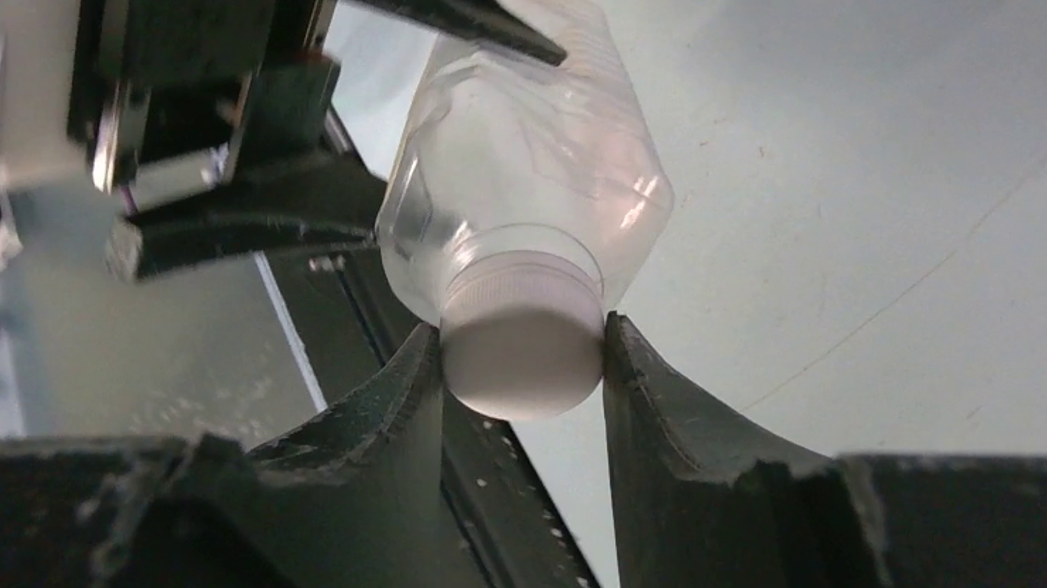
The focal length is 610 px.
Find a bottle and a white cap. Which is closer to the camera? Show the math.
Bottle: at (527, 208), depth ≈ 15.8 cm
White cap: at (522, 311), depth ≈ 13.1 cm
Depths: 13.1 < 15.8
Closer: white cap
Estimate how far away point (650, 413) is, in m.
0.087
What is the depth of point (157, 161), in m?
0.190
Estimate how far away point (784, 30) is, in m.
0.402
